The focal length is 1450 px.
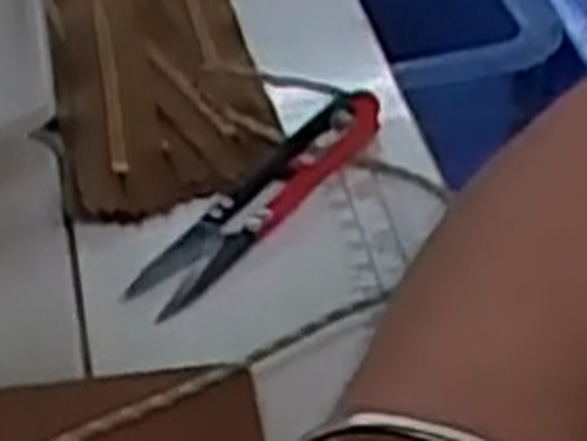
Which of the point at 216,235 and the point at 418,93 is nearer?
the point at 216,235

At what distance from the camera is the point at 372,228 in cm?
42.3

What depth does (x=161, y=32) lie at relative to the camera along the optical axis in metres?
0.498

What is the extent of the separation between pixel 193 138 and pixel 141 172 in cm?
2.5

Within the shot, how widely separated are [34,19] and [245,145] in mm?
91

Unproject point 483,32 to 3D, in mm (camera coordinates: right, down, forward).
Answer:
(77, -76, 607)

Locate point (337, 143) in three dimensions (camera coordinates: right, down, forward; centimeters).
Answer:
(1.3, -2.3, 44.3)

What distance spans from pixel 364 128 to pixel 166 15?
10.1 centimetres

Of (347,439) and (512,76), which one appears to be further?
(512,76)

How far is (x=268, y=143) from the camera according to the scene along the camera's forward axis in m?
0.454

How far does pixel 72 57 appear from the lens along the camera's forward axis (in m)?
0.487

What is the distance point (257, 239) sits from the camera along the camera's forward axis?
1.364 ft

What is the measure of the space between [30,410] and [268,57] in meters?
0.348

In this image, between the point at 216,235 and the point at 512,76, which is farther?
the point at 512,76

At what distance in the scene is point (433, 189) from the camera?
1.416 feet

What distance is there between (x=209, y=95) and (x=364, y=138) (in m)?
0.049

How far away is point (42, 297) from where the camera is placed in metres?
0.406

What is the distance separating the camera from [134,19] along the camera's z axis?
503mm

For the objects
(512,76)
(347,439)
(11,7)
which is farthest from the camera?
(512,76)

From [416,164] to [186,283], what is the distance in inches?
3.25

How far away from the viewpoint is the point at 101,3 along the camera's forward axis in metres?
0.520

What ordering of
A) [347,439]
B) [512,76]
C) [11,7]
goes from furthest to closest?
1. [512,76]
2. [11,7]
3. [347,439]

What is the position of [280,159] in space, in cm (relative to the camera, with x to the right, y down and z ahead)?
(-0.4, -1.8, 44.2)
